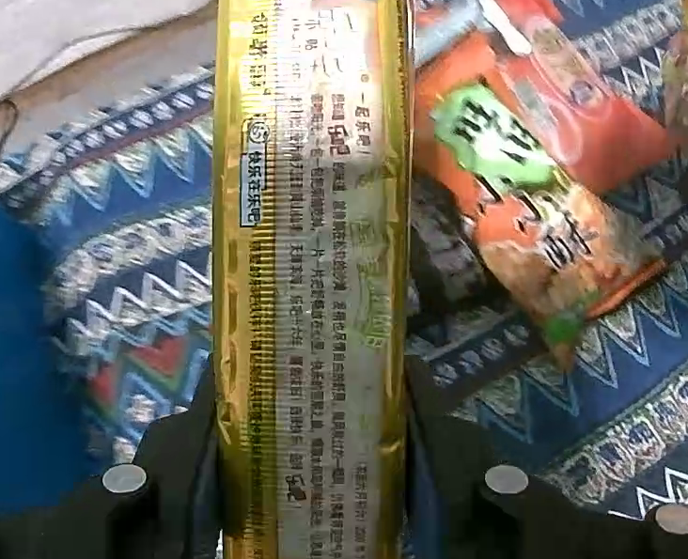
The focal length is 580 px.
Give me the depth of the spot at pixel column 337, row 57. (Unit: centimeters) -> 8.6 cm
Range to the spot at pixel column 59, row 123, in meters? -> 0.831 m
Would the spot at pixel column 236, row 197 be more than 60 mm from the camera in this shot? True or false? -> True
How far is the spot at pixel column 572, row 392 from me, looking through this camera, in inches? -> 10.3 in
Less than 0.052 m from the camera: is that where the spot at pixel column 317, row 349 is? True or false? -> False
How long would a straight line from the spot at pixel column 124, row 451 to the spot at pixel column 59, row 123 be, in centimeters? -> 76.2 cm
